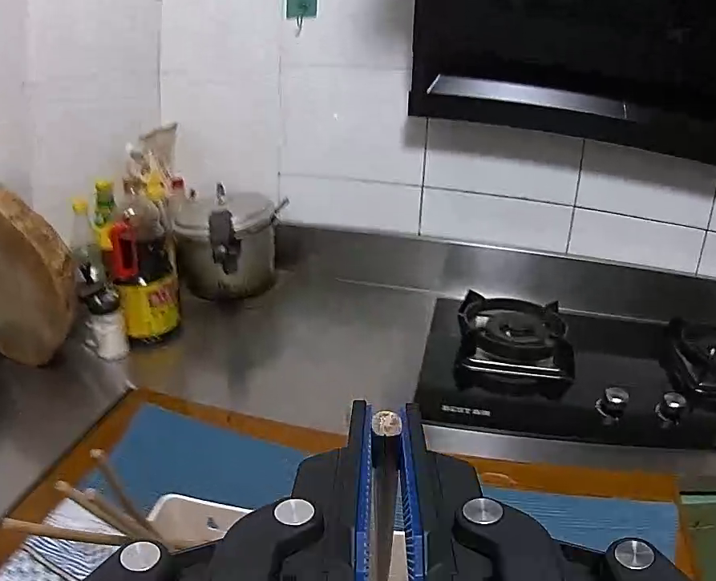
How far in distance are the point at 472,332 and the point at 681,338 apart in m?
0.429

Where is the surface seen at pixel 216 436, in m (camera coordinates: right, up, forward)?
(-0.178, -0.182, 0.582)

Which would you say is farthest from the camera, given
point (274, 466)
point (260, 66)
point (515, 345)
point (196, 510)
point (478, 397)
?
point (260, 66)

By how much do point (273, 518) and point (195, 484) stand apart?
19.96 inches

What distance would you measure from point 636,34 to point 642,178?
31.1 cm

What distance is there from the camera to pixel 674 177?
0.875m

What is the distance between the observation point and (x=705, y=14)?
0.651 meters

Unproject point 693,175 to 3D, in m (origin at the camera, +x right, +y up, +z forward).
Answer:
(0.715, 0.250, 0.862)

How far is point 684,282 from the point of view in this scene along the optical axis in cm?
92.6

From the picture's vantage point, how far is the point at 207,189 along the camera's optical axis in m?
1.157

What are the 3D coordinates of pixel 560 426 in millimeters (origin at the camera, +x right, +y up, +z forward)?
(298, -201, 666)

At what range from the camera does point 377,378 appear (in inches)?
30.74

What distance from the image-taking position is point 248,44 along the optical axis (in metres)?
0.993

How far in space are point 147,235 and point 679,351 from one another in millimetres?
995

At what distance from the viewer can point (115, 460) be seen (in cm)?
53.8

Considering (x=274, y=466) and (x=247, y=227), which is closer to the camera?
(x=274, y=466)

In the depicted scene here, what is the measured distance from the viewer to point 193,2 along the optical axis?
0.979 m

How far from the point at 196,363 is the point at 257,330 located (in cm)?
14.9

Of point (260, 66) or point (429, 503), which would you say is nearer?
point (429, 503)

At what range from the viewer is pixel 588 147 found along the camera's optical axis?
2.981ft

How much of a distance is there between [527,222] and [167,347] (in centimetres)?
76.3

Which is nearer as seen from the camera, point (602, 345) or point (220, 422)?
point (220, 422)

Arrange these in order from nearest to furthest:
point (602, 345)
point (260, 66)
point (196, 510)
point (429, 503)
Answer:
1. point (429, 503)
2. point (196, 510)
3. point (602, 345)
4. point (260, 66)
